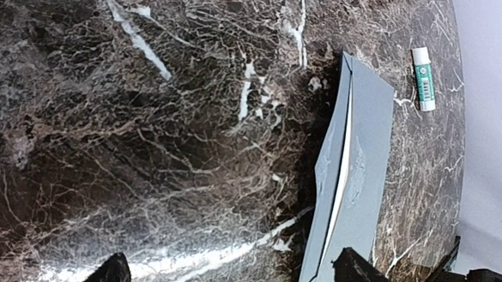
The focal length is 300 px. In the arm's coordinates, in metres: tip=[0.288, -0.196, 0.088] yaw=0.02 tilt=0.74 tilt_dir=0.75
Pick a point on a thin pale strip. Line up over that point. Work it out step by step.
Thin pale strip: at (343, 167)
Going straight down, the gripper lands at: (156, 215)
Offset right in the image ≈ 0.167 m
Offset up in the image ≈ 0.012 m
Image right, in the arm's axes = (cos(yaw), sin(yaw)) = (cos(0.02), sin(0.02)) = (1.000, 0.020)
Image up, in the arm's axes = (-sin(yaw), cos(yaw)) = (-0.020, 1.000)
Move = offset right · image right + offset up · image up = 0.167 · (1.000, 0.020) + 0.012 · (-0.020, 1.000) = (0.167, 0.015) m
New position = tip + move = (0.288, -0.196) + (0.167, 0.015) = (0.455, -0.181) m
Distance to move = √(0.167² + 0.015²) = 0.168 m
Lined up before the move (within 0.02 m)? 0.168 ≥ 0.02, so no
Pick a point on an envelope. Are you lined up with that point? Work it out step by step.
Envelope: at (364, 153)
Going straight down, the gripper lands at: (156, 215)
Offset right in the image ≈ 0.200 m
Offset up in the image ≈ 0.021 m
Image right, in the arm's axes = (cos(yaw), sin(yaw)) = (cos(0.02), sin(0.02)) = (1.000, 0.020)
Image up, in the arm's axes = (-sin(yaw), cos(yaw)) = (-0.020, 1.000)
Move = offset right · image right + offset up · image up = 0.200 · (1.000, 0.020) + 0.021 · (-0.020, 1.000) = (0.200, 0.025) m
New position = tip + move = (0.288, -0.196) + (0.200, 0.025) = (0.488, -0.171) m
Distance to move = √(0.200² + 0.025²) = 0.202 m
Lined up (within 0.02 m)? 0.202 ≥ 0.02, so no
